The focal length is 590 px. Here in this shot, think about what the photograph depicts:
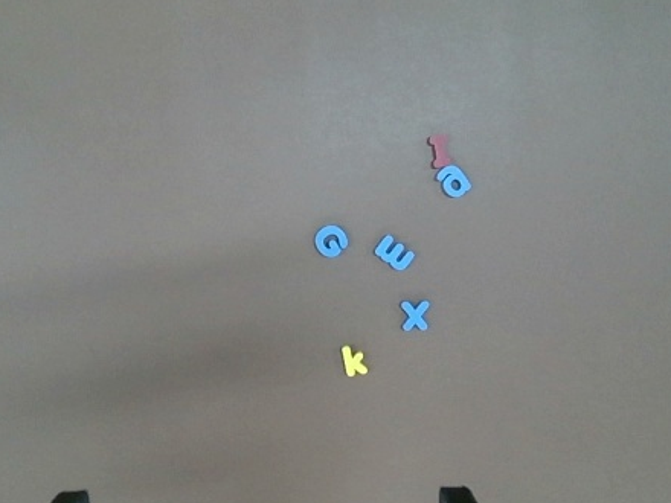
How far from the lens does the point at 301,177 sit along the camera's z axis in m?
0.600

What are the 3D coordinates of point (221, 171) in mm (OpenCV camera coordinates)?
(-115, -81, 596)

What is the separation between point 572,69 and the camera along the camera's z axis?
59.8 centimetres

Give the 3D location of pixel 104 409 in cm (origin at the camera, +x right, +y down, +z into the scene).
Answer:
(-25.3, 17.3, 62.4)

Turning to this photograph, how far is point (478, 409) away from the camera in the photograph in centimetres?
64.1

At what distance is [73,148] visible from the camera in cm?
58.7

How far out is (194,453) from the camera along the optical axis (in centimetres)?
63.5

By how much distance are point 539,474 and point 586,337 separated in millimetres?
163

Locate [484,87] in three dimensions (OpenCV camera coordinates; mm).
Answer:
(146, -161, 597)

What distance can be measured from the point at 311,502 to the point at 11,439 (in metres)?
0.343

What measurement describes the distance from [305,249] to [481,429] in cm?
27.6

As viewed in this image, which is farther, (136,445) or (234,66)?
(136,445)

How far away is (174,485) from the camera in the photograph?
2.097 ft

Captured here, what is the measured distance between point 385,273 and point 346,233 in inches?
2.26

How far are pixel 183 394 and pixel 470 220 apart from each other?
355 millimetres

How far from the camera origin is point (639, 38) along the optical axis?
59.7 cm

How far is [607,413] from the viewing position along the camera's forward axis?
0.648m

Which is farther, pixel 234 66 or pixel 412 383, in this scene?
pixel 412 383

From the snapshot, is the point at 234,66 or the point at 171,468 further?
the point at 171,468

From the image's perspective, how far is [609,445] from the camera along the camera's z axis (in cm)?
65.3

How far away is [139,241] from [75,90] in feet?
0.528
